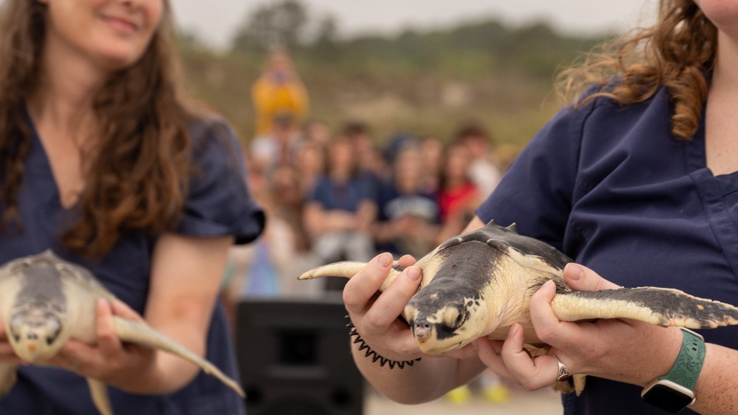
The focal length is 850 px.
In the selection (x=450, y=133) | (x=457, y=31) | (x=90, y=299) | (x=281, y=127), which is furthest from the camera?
(x=457, y=31)

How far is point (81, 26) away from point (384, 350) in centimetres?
144

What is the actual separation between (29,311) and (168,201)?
0.46 m

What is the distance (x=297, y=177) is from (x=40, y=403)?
590cm

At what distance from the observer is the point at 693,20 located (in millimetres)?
1694

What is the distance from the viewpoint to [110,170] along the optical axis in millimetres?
2374

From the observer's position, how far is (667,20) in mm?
1718

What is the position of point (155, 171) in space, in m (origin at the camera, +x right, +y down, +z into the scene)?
(-0.58, -0.10, 2.35)

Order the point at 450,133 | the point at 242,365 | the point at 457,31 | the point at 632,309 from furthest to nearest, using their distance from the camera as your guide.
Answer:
1. the point at 457,31
2. the point at 450,133
3. the point at 242,365
4. the point at 632,309

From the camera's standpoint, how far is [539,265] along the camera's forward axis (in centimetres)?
151

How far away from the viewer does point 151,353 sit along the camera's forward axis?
2.18 meters

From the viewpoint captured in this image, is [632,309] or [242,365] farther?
[242,365]

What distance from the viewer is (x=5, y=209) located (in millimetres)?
2336

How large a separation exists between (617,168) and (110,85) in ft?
5.20

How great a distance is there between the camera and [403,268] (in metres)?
1.53

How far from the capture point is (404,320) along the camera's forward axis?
1.43 metres

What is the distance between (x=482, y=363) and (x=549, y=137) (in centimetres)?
48

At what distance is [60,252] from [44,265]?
0.45ft

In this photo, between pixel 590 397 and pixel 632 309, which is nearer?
pixel 632 309

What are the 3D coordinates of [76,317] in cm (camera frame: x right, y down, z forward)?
(-69, 26, 209)

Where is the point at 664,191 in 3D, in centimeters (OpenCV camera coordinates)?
(52, -3, 146)

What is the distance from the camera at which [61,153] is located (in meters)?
2.44

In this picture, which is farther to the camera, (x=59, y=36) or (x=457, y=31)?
(x=457, y=31)
